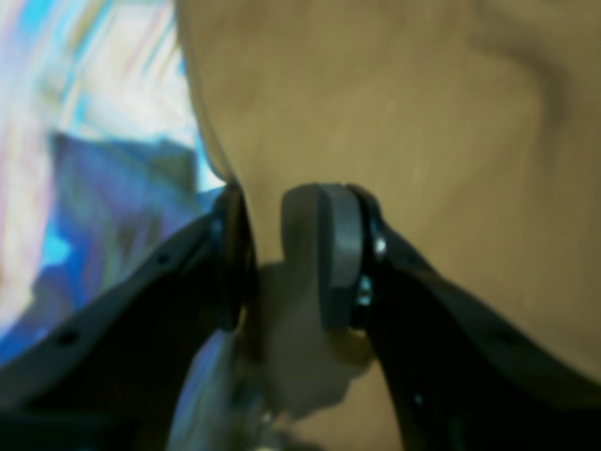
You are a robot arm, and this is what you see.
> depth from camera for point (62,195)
0.103 m
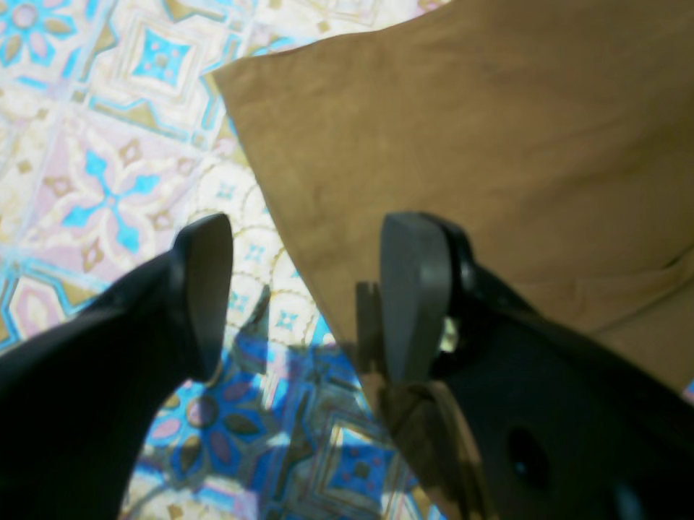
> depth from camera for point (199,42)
0.231 m
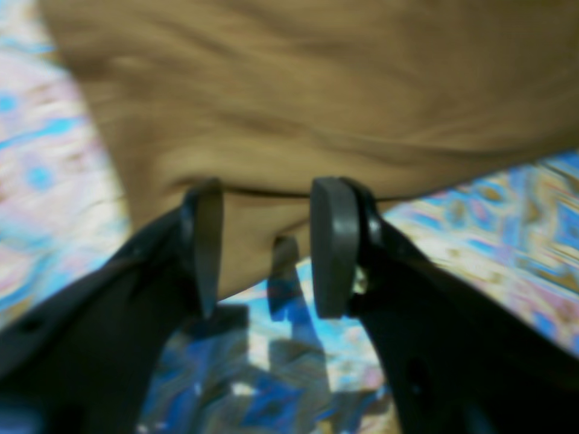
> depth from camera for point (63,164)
0.183 m
